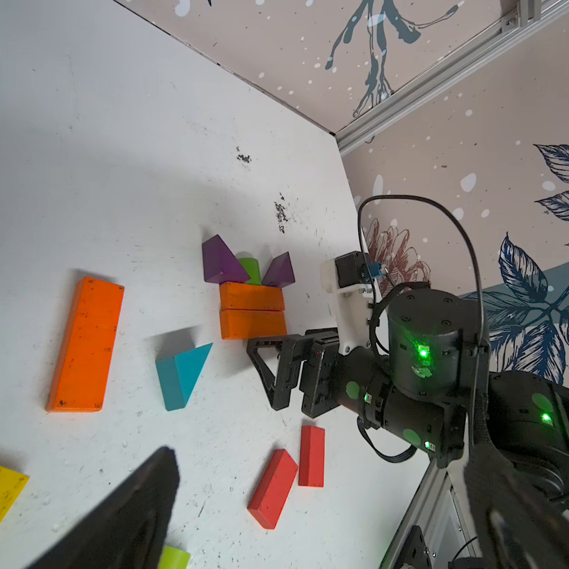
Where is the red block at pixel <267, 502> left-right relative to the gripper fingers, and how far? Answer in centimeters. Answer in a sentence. Centering the tool tip on the red block at pixel <267, 502> calls for a sideways translation of 5.2 centimeters left.
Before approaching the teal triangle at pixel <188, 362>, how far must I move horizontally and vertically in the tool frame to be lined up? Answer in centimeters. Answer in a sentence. To center the teal triangle at pixel <188, 362> on the tool axis, the gripper moves 11.2 centimeters left and 9.4 centimeters down.
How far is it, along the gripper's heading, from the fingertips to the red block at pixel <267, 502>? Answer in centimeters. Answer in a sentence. For the fingertips to be even with the red block at pixel <267, 502>, the arm must advance 12.2 centimeters.
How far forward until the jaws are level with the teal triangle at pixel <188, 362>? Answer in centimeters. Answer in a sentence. To be level with the teal triangle at pixel <188, 362>, the gripper must still advance 14.9 centimeters.
